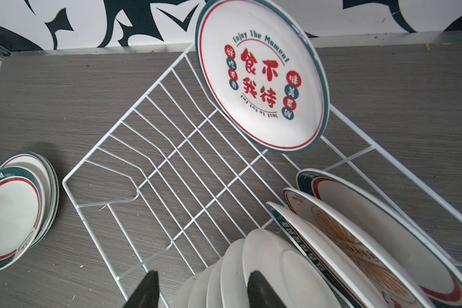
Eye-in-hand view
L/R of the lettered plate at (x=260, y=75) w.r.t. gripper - Right
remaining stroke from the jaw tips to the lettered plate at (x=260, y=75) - 19.0 cm
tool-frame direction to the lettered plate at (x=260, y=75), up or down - Up
